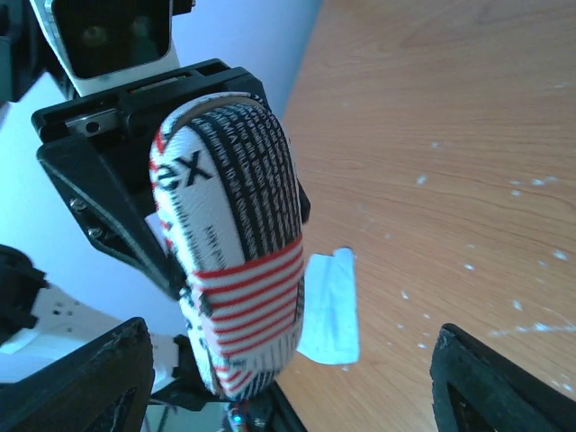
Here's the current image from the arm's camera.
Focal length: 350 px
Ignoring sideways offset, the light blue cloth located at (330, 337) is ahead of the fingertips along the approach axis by 23.7cm.
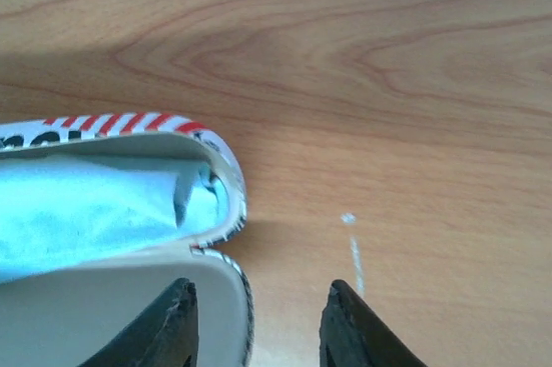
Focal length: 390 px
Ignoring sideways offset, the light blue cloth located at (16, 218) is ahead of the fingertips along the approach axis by 5.3cm.
